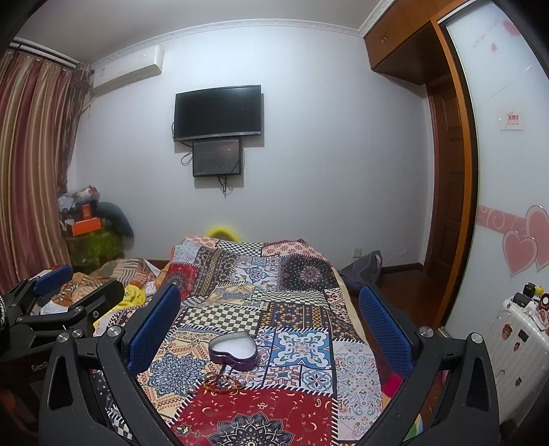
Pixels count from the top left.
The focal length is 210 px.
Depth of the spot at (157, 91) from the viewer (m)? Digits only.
1.488
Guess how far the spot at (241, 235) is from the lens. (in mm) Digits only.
1810
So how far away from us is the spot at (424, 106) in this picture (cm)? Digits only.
152.4
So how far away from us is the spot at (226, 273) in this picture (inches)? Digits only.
35.0
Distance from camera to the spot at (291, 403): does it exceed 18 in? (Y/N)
N
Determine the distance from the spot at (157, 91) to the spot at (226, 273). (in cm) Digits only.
180.4
